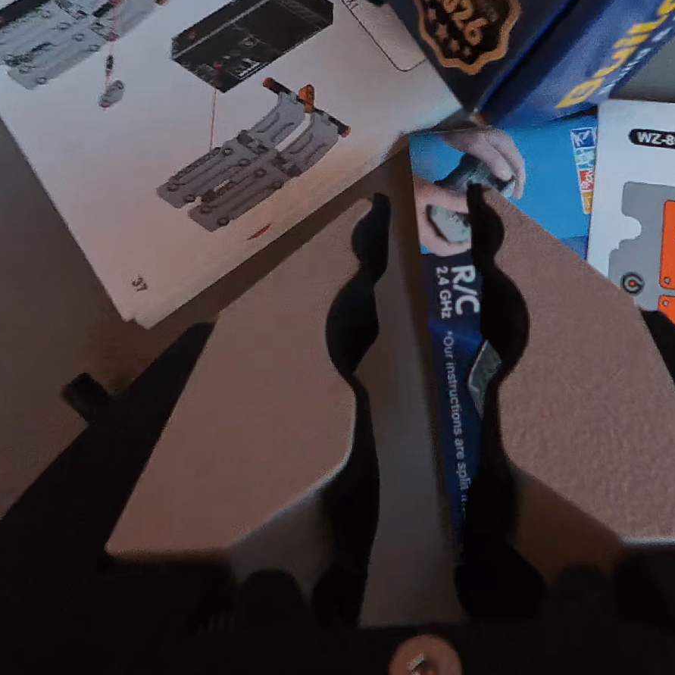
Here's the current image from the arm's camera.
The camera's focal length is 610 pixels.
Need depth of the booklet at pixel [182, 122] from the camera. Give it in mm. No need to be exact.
181mm
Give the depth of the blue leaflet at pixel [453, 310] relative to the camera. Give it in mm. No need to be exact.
160mm
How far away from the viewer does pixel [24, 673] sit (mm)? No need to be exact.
64mm
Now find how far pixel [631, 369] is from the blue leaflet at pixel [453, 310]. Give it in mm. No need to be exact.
81mm
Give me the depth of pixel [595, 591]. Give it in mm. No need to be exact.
60mm
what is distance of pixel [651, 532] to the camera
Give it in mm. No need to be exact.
64mm
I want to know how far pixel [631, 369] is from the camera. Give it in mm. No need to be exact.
81mm
